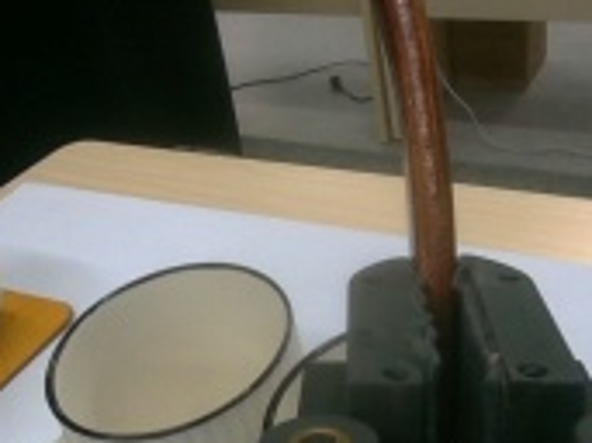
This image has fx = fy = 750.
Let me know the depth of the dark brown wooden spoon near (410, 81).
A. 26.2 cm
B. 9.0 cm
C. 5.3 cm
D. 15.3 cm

B.

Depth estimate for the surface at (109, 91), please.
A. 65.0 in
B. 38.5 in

A.

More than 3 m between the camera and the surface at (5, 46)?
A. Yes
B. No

B.

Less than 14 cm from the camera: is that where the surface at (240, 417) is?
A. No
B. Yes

A.

